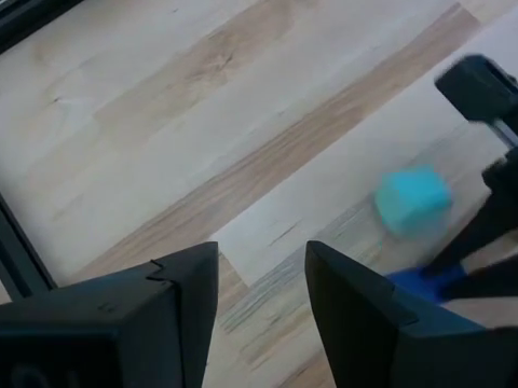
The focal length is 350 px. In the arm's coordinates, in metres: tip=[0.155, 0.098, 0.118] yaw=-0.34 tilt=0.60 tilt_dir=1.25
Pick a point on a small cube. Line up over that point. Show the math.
Small cube: at (419, 205)
Where the gripper would land: (249, 274)
Error right in the image: about 0.104 m
Error up in the image: about 0.040 m
Image right, in the arm's axes = (cos(yaw), sin(yaw)) = (cos(-0.34), sin(-0.34)) = (0.943, -0.333)
Image up, in the arm's axes = (-sin(yaw), cos(yaw)) = (0.333, 0.943)
Move = error right * image right + error up * image up = 0.104 * (0.943, -0.333) + 0.040 * (0.333, 0.943) = (0.111, 0.003) m
New position = tip + move = (0.155, 0.098) + (0.111, 0.003) = (0.266, 0.101) m
Length of the move = sqrt(0.111^2 + 0.003^2) = 0.111 m
Lined up to begin with (within 0.02 m)? 0.111 >= 0.02, so no
